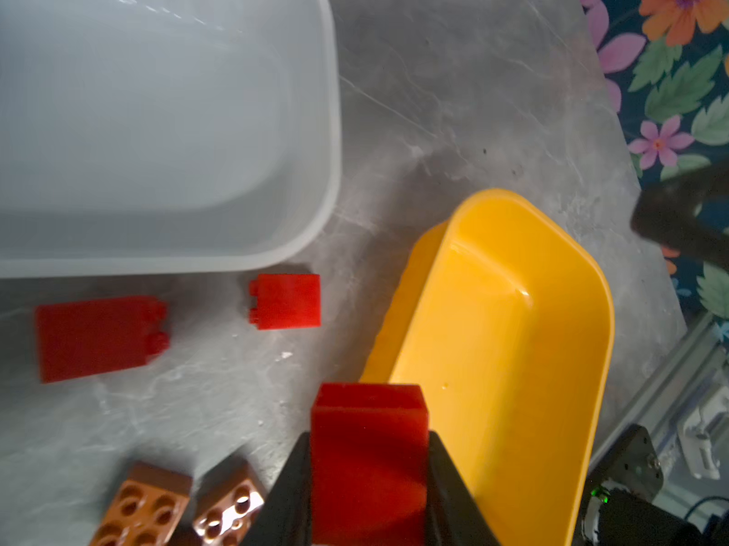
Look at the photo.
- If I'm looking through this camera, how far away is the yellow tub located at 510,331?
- around 26.6 centimetres
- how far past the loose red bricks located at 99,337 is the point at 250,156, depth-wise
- around 5.6 centimetres
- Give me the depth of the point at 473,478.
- around 24.1 centimetres
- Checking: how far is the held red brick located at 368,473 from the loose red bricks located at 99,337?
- around 14.2 centimetres
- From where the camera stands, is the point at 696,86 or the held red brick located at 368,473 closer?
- the held red brick located at 368,473
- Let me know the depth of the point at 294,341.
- around 20.2 centimetres
